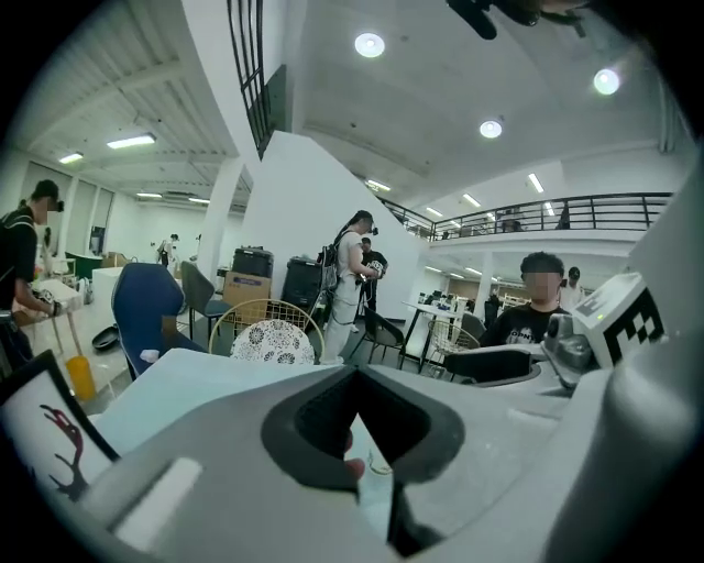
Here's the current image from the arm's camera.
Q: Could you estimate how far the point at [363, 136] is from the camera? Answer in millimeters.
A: 4259 millimeters
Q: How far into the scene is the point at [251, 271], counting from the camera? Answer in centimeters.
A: 210.1 centimeters
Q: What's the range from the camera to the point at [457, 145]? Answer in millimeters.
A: 3490 millimeters
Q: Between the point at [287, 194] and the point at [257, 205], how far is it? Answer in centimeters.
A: 56.7 centimeters
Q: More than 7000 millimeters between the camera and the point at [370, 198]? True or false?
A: false
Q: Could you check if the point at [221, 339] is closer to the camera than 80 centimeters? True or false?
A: false
